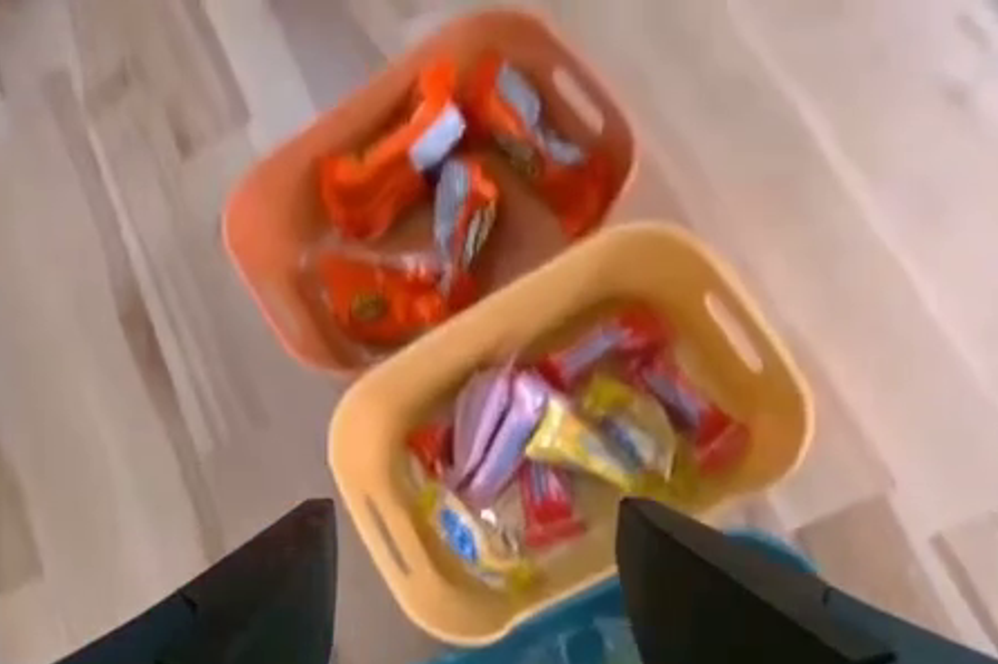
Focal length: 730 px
Tell me if the gripper is on the right or left side of the yellow tray at x=764, y=358 as shown in the photo.
left
After the gripper moves 100 mm in its pointing direction, are the fingertips short of the point level with the orange tray at x=267, y=202?
yes
vertically in the picture, does the orange tray at x=267, y=202 go down or up to reach the yellow tray at x=764, y=358?
down
Keeping the orange tray at x=267, y=202 still, would the gripper need to go left to be in line with it?
yes
Does moving the gripper forward 300 mm result in the fingertips passing the yellow tray at x=764, y=358?
yes
